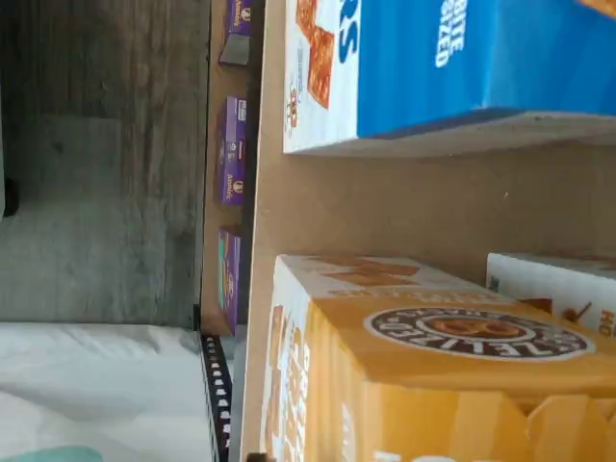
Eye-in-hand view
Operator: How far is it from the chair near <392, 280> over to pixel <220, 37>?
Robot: Not in this picture.
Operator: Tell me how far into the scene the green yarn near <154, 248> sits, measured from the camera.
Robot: Green yarn not visible.
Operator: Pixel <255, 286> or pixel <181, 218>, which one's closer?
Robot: Pixel <255, 286>.
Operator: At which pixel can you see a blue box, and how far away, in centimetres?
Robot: <462, 58>, 11.3 cm
